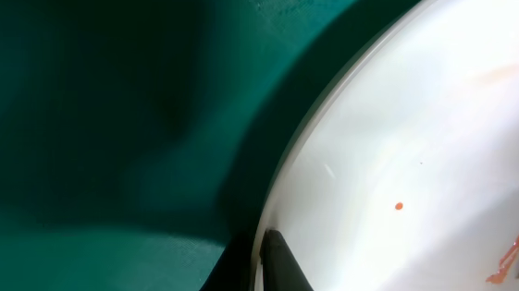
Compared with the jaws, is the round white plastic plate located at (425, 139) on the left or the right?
Easy: right.
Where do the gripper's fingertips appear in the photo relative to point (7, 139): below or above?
In the photo, the gripper's fingertips are below point (7, 139).
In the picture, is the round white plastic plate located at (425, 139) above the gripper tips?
Yes.
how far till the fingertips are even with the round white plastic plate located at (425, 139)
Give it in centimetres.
1.5 centimetres ahead.
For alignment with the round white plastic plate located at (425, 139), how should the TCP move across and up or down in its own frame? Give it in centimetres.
Go 5.4 centimetres to the right and 3.1 centimetres up.
